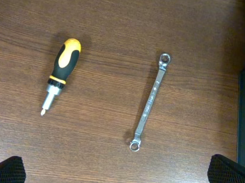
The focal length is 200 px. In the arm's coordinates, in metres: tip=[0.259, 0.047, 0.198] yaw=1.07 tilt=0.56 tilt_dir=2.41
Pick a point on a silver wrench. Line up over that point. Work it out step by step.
Silver wrench: pixel (149, 102)
Spot straight below the gripper: (97, 130)
Error right in the picture ~ 0.080 m
Error up in the picture ~ 0.045 m
Picture right, in the arm's axes = (cos(yaw), sin(yaw)) = (cos(1.07), sin(1.07)) = (0.480, 0.877)
Picture up, in the arm's axes = (-sin(yaw), cos(yaw)) = (-0.877, 0.480)
Move = error right * picture right + error up * picture up = 0.080 * (0.480, 0.877) + 0.045 * (-0.877, 0.480) = (-0.001, 0.092) m
Target = tip + move = (0.259, 0.047) + (-0.001, 0.092) = (0.258, 0.139) m
Length of the move = sqrt((-0.001)**2 + 0.092**2) = 0.092 m
Lined up to begin with (within 0.02 m)? 0.092 >= 0.02, so no
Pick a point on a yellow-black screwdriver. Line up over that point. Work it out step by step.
Yellow-black screwdriver: pixel (63, 72)
Spot straight below the gripper: (97, 130)
Error right in the picture ~ -0.052 m
Error up in the picture ~ 0.083 m
Picture right, in the arm's axes = (cos(yaw), sin(yaw)) = (cos(1.07), sin(1.07)) = (0.480, 0.877)
Picture up, in the arm's axes = (-sin(yaw), cos(yaw)) = (-0.877, 0.480)
Move = error right * picture right + error up * picture up = -0.052 * (0.480, 0.877) + 0.083 * (-0.877, 0.480) = (-0.098, -0.006) m
Target = tip + move = (0.259, 0.047) + (-0.098, -0.006) = (0.161, 0.041) m
Length of the move = sqrt((-0.098)**2 + (-0.006)**2) = 0.098 m
Lined up to begin with (within 0.02 m)? 0.098 >= 0.02, so no
